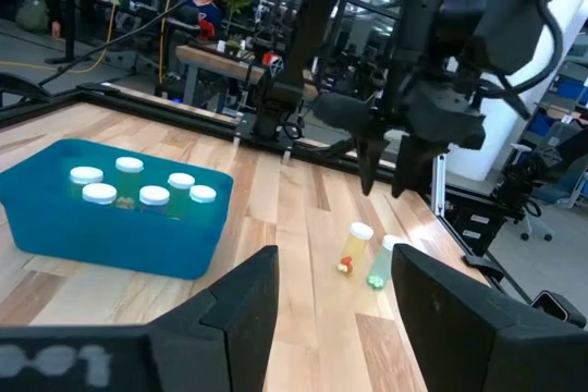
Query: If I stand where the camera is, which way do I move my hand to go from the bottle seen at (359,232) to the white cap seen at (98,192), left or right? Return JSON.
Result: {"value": "left"}
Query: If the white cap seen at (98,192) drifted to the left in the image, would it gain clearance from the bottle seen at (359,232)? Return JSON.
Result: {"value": "yes"}
